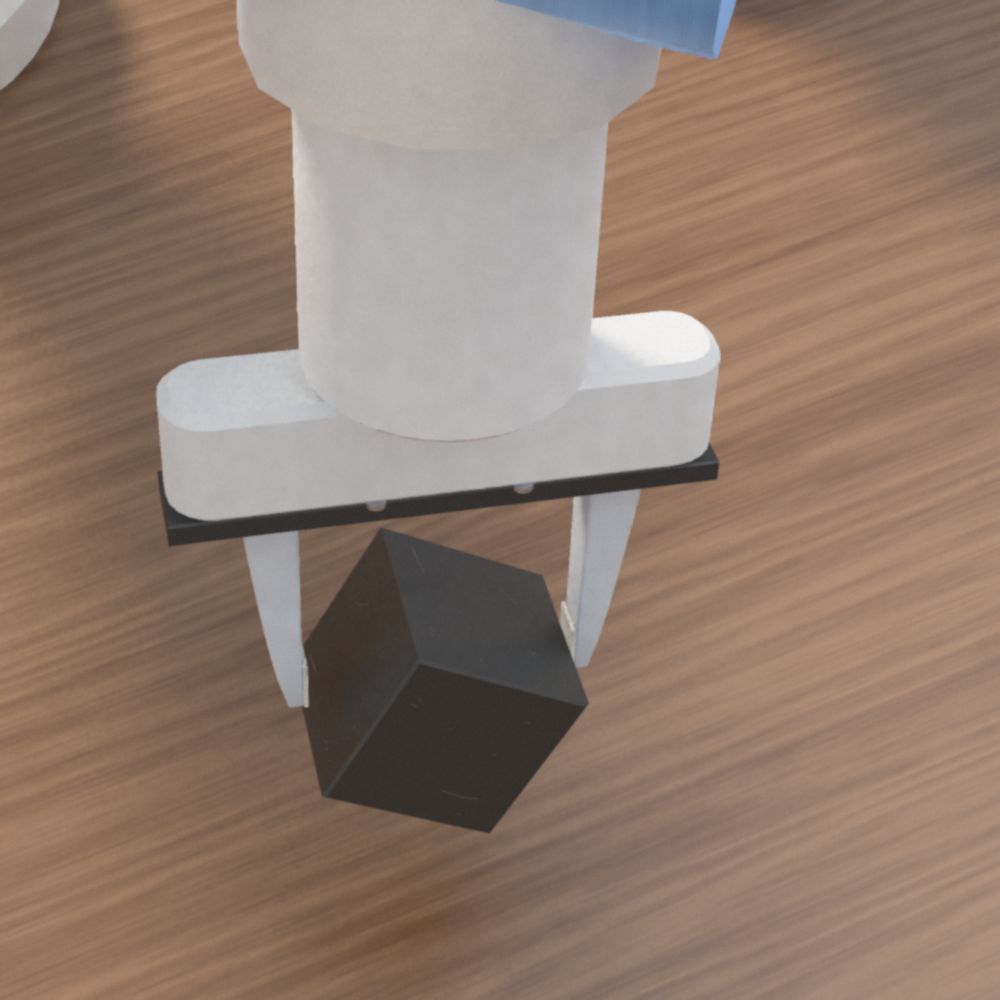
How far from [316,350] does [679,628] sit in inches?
9.56

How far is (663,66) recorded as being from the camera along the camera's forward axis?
75.9cm

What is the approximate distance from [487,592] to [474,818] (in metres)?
0.06

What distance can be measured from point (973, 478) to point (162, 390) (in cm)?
32.3

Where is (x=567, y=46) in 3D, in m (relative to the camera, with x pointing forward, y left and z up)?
(0.372, -0.012, 0.081)

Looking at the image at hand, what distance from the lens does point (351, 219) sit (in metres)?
0.41

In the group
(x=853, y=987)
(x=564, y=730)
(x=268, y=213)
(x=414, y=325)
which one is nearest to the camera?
(x=414, y=325)

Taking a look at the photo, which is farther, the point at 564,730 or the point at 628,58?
the point at 564,730

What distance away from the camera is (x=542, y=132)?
14.98 inches

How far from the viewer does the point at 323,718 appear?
51.8cm

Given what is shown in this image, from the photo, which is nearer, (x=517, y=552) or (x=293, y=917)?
(x=293, y=917)

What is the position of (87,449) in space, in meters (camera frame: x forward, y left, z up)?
(0.672, 0.133, 0.016)

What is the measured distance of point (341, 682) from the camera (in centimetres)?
51.5

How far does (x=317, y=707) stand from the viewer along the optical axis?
522 millimetres

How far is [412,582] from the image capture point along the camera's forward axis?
19.98 inches

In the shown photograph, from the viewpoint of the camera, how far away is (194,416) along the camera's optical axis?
0.44 metres

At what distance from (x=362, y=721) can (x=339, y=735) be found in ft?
0.04
